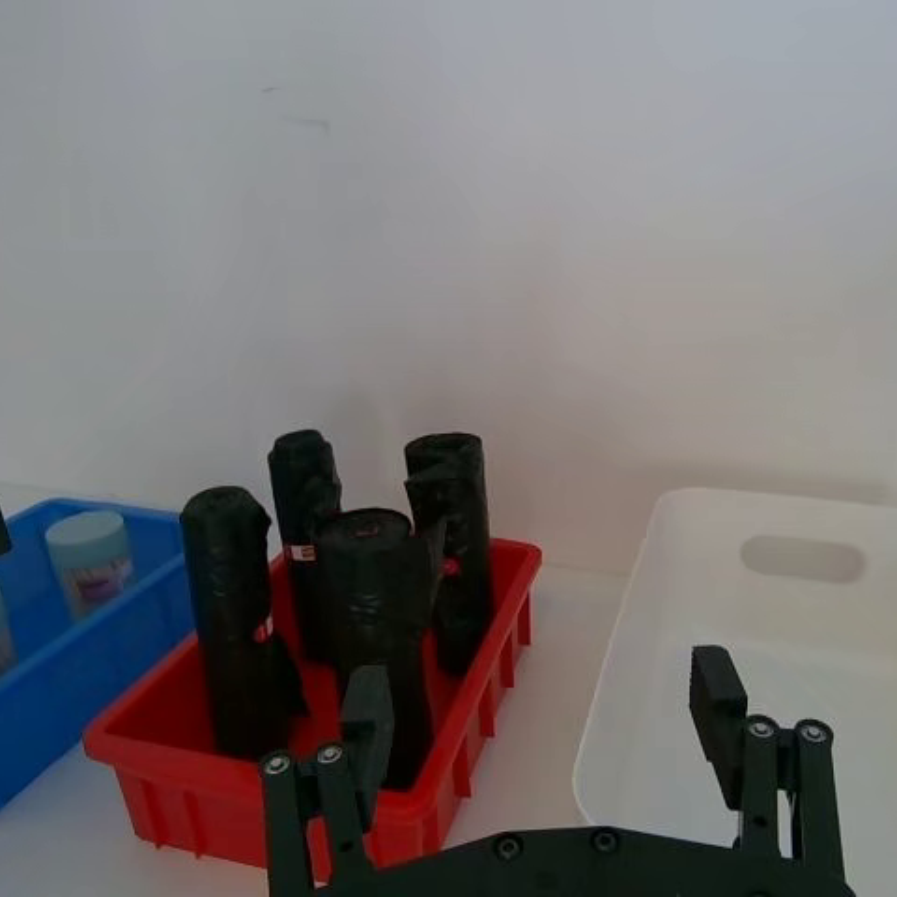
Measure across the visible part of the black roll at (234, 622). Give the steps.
Physical size ≈ 3.8 cm
Endpoints: (196, 629), (270, 617)
Size in the image = √((270 - 196)² + (629 - 617)²) = 75 px
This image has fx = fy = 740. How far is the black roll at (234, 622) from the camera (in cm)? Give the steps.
Depth = focal length × physical size / size in the image = 740 × 3.8 / 75 = 37.5 cm
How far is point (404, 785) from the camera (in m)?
0.386
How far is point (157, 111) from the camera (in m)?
0.578
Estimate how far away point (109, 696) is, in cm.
45.9
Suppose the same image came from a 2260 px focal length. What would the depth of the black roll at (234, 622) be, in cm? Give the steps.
Depth = focal length × physical size / size in the image = 2260 × 3.8 / 75 = 114.5 cm
